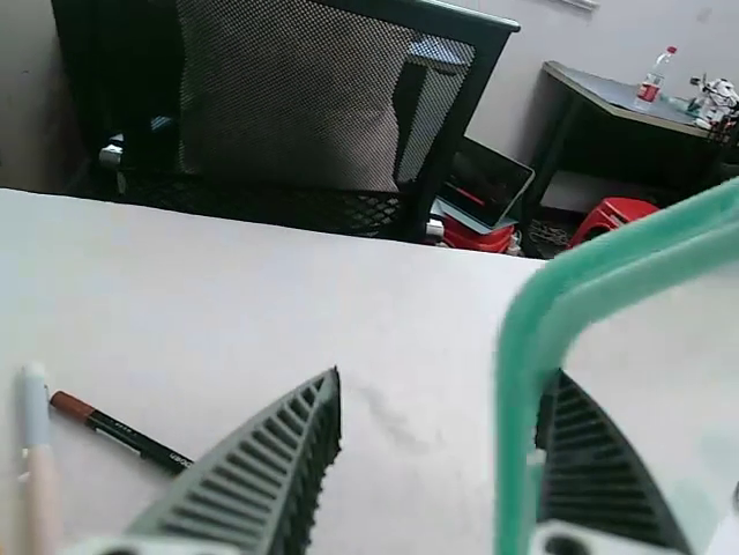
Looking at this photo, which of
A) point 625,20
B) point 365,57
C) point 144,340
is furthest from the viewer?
point 625,20

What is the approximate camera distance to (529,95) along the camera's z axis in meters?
2.52

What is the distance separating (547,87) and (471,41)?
2.11m

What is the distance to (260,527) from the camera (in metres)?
0.08

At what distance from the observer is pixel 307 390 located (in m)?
0.12

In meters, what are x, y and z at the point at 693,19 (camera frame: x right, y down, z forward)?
(1.500, -1.189, 2.412)

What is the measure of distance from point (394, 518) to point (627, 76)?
9.126 ft

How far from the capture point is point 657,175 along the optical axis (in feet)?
8.23

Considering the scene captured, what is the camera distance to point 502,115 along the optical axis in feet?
8.34

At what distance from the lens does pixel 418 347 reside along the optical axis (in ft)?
1.34

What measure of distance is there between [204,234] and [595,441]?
1.462ft

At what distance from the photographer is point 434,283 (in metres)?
0.49

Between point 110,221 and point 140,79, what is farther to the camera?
point 140,79

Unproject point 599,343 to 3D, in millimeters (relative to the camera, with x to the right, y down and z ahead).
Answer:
(201, 60, 460)

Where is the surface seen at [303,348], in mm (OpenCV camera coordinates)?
(-50, 54, 385)

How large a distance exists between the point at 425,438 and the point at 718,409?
25.4cm

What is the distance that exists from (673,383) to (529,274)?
16.4 cm

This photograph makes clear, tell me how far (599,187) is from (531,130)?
43.7 centimetres

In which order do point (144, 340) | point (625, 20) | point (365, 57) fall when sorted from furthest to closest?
point (625, 20), point (365, 57), point (144, 340)

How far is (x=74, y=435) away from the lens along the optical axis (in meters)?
0.29

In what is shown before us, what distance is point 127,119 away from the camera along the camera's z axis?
27.57 inches

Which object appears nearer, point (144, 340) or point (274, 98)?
point (144, 340)

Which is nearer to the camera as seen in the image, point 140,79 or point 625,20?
point 140,79
